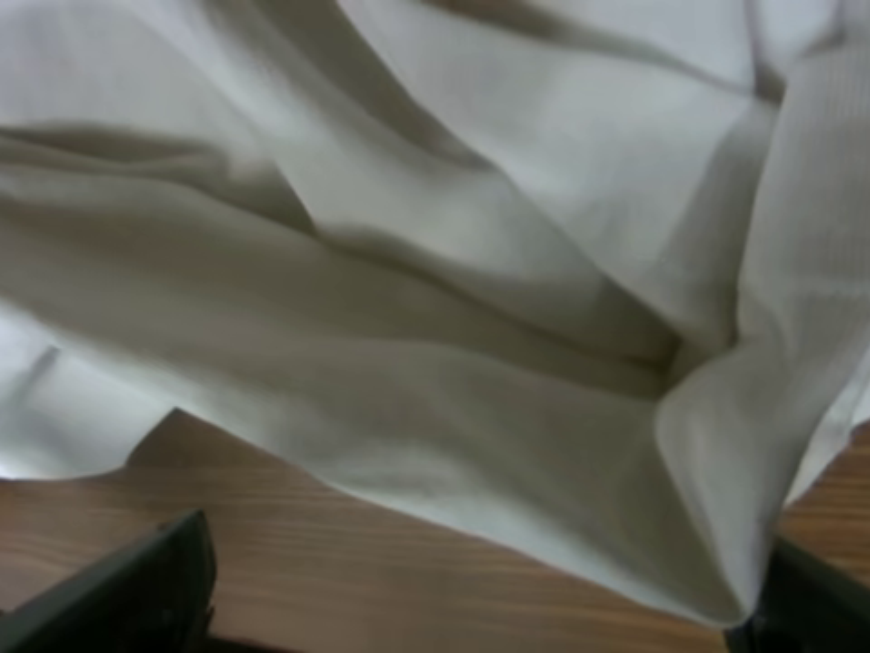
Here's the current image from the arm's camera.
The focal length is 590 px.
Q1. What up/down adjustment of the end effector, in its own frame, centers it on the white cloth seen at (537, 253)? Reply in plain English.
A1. In the wrist view, the vertical jog that puts the tool tip in line with the white cloth is 3.4 cm up.

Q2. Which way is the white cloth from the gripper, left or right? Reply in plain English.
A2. To line up with the white cloth, the gripper must shift right.

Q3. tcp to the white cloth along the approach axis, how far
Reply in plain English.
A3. In the pointing direction, the distance still to close between the jaws and the white cloth is 4.6 cm.

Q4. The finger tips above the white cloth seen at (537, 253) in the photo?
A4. No.

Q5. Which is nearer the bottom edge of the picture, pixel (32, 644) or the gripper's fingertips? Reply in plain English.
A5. Pixel (32, 644) is closer to the bottom edge than the gripper's fingertips.

